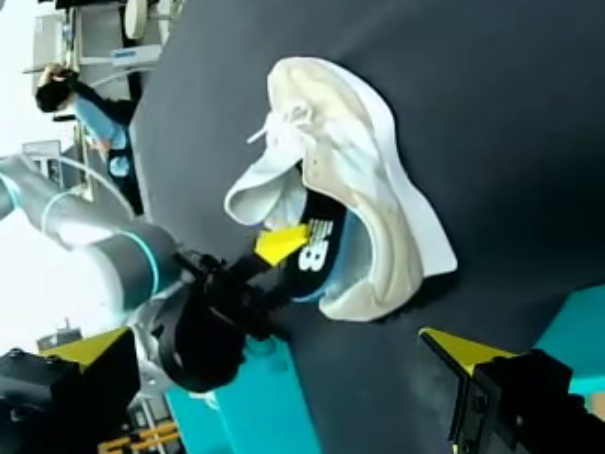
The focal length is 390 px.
Q1. Which is closest to the camera between the spot at [458, 159] and the spot at [532, 83]?
[1] the spot at [458, 159]
[2] the spot at [532, 83]
A1. 2

Q2. Which is closest to the camera between the shoe located at [345, 189] and the spot at [137, 167]?
[1] the spot at [137, 167]
[2] the shoe located at [345, 189]
A2. 2

Q3. Which is closest to the camera between the spot at [176, 447] and the spot at [342, 141]?
[1] the spot at [176, 447]
[2] the spot at [342, 141]
A3. 2

Q4. Which is closest to the camera between the spot at [401, 325] and the spot at [275, 386]?
[1] the spot at [401, 325]
[2] the spot at [275, 386]
A4. 1

